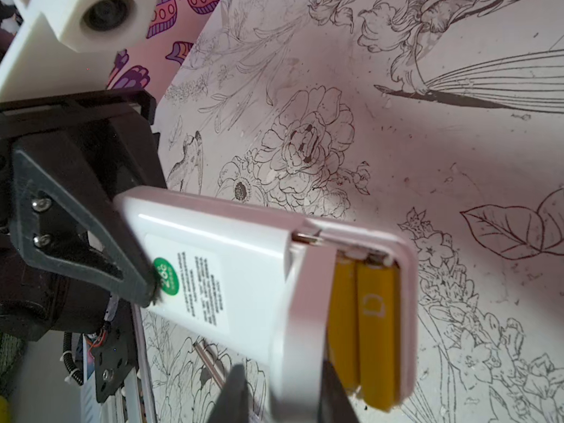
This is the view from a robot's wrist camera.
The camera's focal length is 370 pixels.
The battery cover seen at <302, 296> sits 3 inches from the camera.
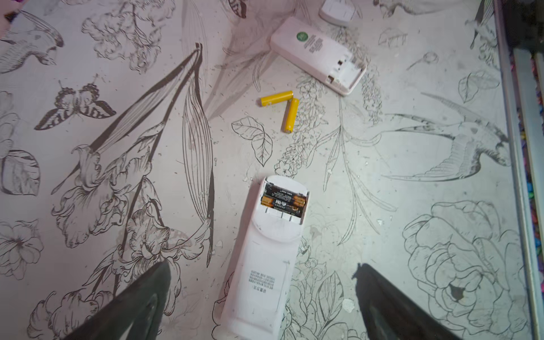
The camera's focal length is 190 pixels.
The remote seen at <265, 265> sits 7 inches from the camera.
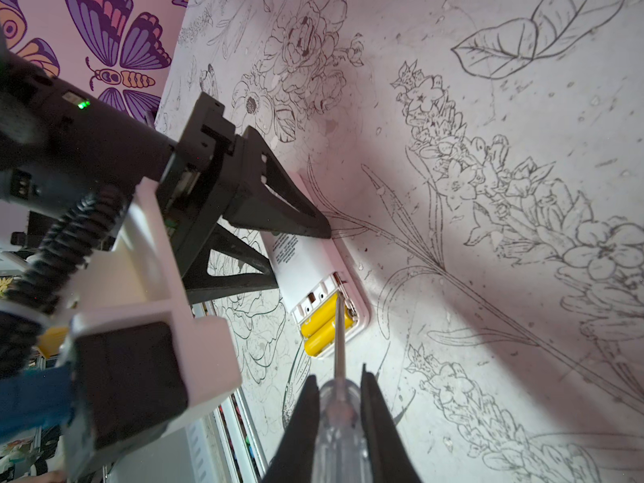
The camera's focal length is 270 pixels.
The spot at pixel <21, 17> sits 17 inches from the camera.
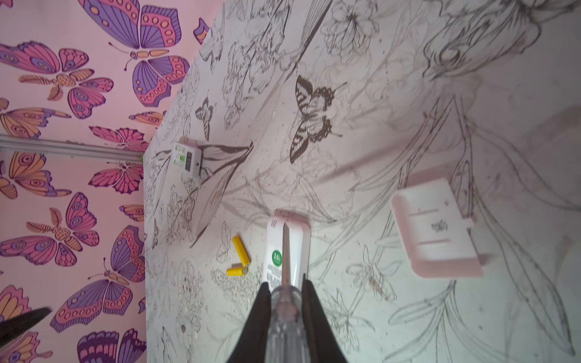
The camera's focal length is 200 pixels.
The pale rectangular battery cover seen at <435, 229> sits 5 inches from the camera.
